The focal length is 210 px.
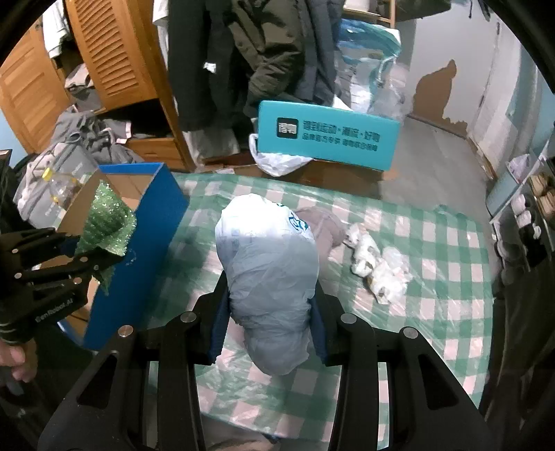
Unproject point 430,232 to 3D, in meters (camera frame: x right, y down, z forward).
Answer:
(0.295, 0.014, 0.309)

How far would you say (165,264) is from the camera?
0.324 metres

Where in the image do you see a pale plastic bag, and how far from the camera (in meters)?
(269,271), 0.091 meters

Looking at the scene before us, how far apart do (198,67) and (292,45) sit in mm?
275

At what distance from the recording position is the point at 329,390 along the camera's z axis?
212 millimetres

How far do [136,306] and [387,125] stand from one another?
0.613 meters

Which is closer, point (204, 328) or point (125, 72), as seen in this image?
point (204, 328)

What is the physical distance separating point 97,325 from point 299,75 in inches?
23.72

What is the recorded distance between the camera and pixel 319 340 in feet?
0.247

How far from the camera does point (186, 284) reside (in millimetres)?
300

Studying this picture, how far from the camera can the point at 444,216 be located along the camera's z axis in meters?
0.311

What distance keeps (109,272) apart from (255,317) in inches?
5.82

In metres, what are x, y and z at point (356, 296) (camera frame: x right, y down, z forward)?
(0.131, 0.108, 0.289)

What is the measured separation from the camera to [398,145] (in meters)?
1.005

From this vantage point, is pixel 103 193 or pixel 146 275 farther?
pixel 146 275

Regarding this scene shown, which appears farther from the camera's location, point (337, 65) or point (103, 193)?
point (337, 65)

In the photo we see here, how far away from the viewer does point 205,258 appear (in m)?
0.323

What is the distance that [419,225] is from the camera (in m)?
0.317

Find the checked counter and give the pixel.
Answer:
(451, 277)
